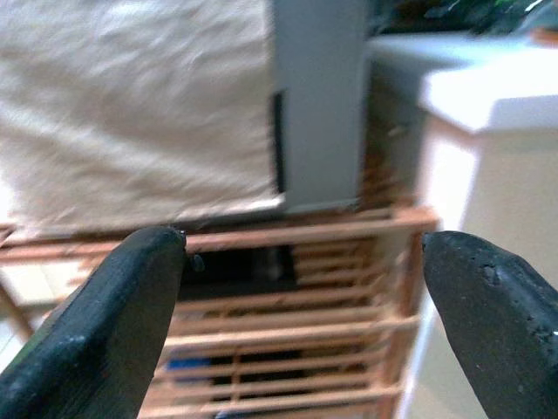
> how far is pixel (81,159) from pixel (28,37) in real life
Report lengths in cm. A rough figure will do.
12 centimeters
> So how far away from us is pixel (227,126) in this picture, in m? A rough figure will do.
0.39 meters
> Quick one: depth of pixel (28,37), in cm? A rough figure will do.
33 centimeters
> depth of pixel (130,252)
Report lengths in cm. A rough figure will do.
8 centimeters
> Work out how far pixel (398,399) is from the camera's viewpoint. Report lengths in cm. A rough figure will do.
67 centimeters
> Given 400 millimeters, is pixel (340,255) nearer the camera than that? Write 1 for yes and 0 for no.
0
